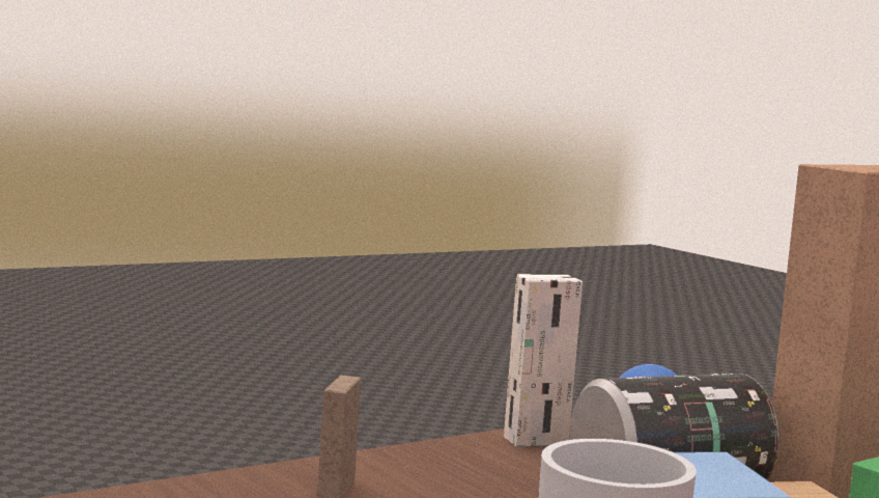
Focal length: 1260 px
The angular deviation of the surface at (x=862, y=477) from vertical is 0 degrees.
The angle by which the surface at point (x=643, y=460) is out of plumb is 0 degrees.
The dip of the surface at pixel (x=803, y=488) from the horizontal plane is 0 degrees.
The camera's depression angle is 8 degrees.
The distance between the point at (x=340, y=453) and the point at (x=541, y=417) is 18.8 centimetres.
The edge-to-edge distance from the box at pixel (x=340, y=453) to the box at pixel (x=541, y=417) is 14.1 centimetres.
